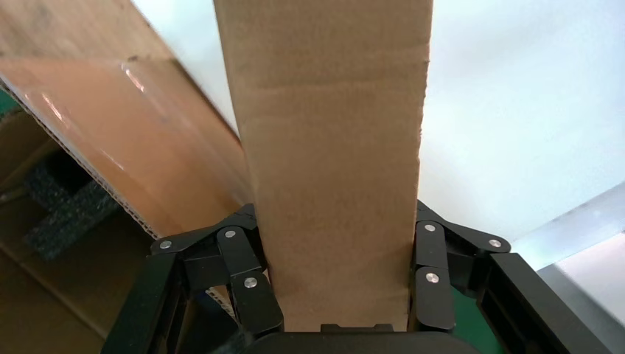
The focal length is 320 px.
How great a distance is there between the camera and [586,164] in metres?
0.409

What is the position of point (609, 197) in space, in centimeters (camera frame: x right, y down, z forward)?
(40.4, 2.2, 43.4)

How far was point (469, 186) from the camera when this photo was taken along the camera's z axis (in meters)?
0.419

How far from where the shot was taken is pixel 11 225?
0.378 meters

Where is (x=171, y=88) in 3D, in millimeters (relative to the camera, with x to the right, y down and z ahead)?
(-140, -91, 314)

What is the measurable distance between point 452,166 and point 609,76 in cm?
19.7

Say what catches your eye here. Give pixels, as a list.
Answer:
- small box (332, 147)

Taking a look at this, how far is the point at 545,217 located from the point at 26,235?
2.192ft

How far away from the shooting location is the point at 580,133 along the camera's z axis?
392 millimetres

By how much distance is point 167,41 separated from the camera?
34.0 cm

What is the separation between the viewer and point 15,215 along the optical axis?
38.3 cm

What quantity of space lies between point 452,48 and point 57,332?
56.1 centimetres

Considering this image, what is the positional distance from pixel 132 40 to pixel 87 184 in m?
0.178

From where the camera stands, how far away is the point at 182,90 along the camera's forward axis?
1.086 ft

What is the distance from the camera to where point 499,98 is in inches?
14.68
